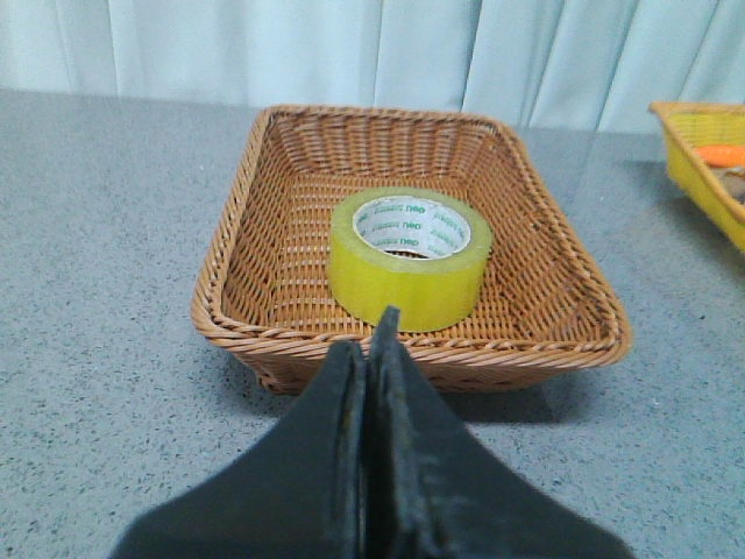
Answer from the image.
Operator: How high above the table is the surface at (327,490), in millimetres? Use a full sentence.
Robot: Relative to the table, the height of the surface at (327,490) is 205 mm.
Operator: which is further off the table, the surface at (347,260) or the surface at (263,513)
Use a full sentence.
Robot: Of the surface at (347,260) and the surface at (263,513), the surface at (263,513) is higher.
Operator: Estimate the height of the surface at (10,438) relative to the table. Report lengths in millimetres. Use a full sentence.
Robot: Relative to the table, the height of the surface at (10,438) is 0 mm.
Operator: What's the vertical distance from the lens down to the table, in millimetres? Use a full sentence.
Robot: The camera is 264 mm above the table.
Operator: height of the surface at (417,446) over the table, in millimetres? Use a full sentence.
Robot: Measured up from the table, the surface at (417,446) is at 201 mm.
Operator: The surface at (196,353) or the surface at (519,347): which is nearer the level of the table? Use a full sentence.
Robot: Of the surface at (196,353) and the surface at (519,347), the surface at (196,353) is lower.
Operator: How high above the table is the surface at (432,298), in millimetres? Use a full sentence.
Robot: Measured up from the table, the surface at (432,298) is at 46 mm.
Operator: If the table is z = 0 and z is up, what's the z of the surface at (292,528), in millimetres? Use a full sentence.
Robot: Measured up from the table, the surface at (292,528) is at 209 mm.
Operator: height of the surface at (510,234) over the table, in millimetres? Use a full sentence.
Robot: Relative to the table, the height of the surface at (510,234) is 35 mm.
